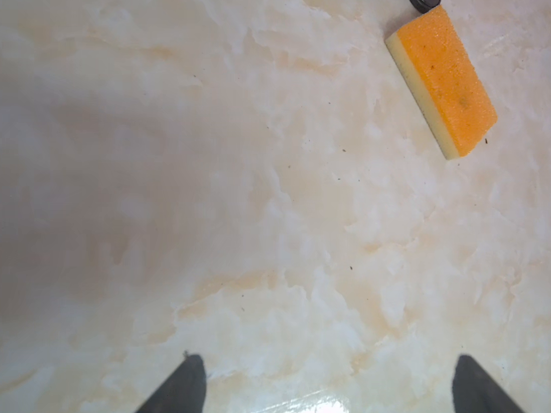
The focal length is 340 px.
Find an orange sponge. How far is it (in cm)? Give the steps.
Pixel: (427, 51)
Opposite edges: (412, 21), (476, 143)
Apparent size = sqrt((476 - 412)^2 + (143 - 21)^2) = 138 px
Physical size: about 11.5 cm
Depth = focal length * physical size / apparent size = 340 * 11.5 / 138 = 28.3 cm
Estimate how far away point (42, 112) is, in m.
0.163
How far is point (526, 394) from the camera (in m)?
0.313
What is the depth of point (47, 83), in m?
0.166
